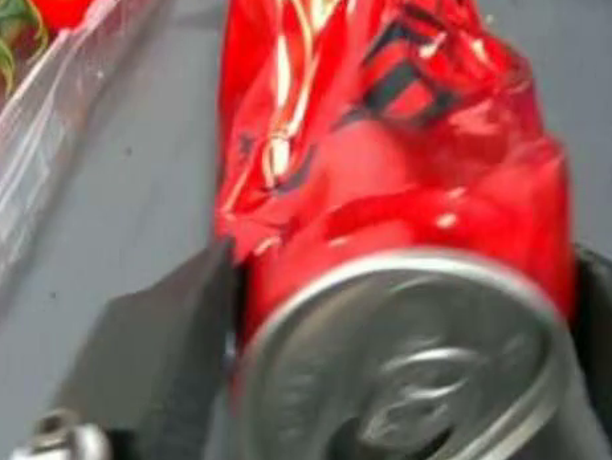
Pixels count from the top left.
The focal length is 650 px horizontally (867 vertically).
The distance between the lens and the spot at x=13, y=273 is 166 millimeters.
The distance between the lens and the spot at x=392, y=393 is 102 millimeters.
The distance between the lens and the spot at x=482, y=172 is 101 millimeters.
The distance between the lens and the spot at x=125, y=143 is 193 millimeters.
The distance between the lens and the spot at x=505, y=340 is 100 millimeters.
